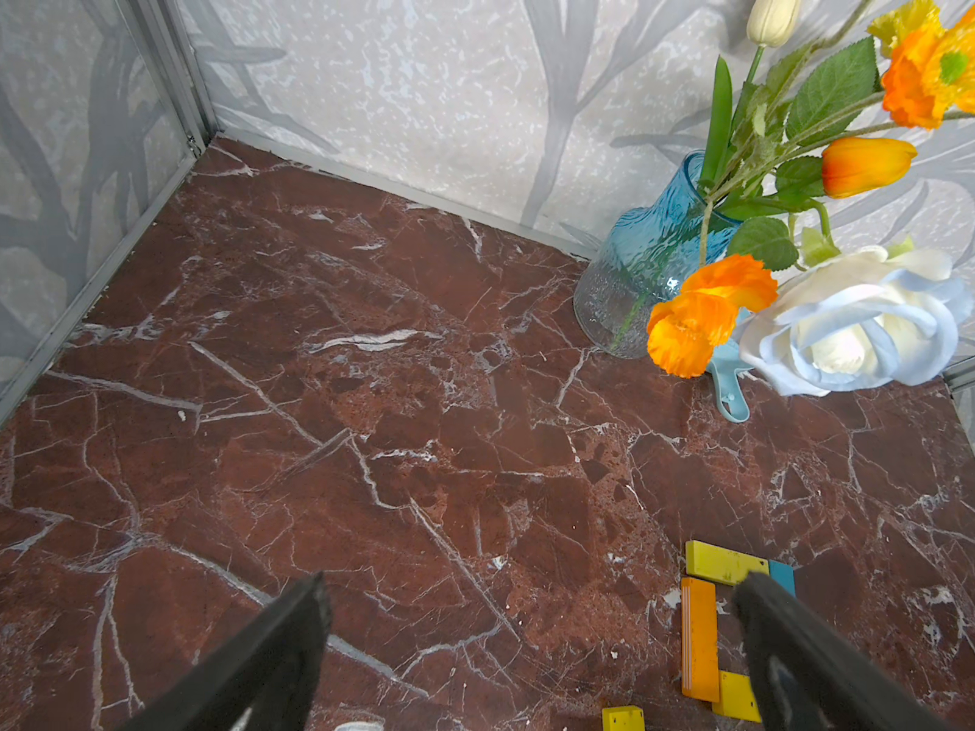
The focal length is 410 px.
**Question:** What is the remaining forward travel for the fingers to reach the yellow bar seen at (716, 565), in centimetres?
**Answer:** The yellow bar seen at (716, 565): 21.3 centimetres.

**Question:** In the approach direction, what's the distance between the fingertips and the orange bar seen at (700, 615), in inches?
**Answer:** The orange bar seen at (700, 615): 6.9 inches.

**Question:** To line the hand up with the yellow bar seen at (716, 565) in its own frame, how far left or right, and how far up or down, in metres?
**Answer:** To line the gripper up with the yellow bar seen at (716, 565) in its own frame, it should move 0.180 metres right and 0.259 metres down.

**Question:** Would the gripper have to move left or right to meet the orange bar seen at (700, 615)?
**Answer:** Easy: right.

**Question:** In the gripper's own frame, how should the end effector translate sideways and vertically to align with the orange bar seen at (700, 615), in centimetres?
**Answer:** It's 15.4 centimetres right and 27.5 centimetres down in the gripper's frame.

